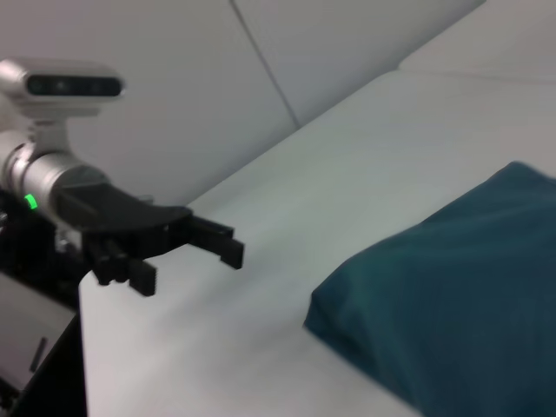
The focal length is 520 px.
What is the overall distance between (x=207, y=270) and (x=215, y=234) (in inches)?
9.11

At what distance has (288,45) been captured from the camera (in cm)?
82.4

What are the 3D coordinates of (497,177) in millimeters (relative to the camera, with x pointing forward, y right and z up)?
(472, 191, 30)

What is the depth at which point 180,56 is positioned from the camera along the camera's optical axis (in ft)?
2.580

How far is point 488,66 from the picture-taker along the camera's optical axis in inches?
26.50

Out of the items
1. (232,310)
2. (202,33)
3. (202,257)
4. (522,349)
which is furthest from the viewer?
(202,33)

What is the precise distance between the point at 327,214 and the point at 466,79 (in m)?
0.270

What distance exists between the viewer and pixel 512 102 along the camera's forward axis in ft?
1.875

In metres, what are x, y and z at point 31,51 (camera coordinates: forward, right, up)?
(0.707, -0.334, 0.212)

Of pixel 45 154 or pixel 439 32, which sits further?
pixel 439 32

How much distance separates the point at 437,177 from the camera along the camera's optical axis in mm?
531

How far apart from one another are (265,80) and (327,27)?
0.415 ft

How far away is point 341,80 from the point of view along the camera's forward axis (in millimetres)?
869

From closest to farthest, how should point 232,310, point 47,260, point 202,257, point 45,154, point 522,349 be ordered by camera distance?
point 522,349
point 45,154
point 232,310
point 202,257
point 47,260

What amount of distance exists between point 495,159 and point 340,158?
0.220 meters

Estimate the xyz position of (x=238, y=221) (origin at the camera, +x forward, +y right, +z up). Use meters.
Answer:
(0.686, -0.058, -0.014)

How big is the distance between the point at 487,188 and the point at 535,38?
12.44 inches

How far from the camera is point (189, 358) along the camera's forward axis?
19.44 inches

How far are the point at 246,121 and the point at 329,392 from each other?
0.563 meters

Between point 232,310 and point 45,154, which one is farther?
point 232,310

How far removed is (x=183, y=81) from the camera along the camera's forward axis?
0.802 m

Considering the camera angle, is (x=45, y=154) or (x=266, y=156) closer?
(x=45, y=154)

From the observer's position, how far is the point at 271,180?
739 millimetres
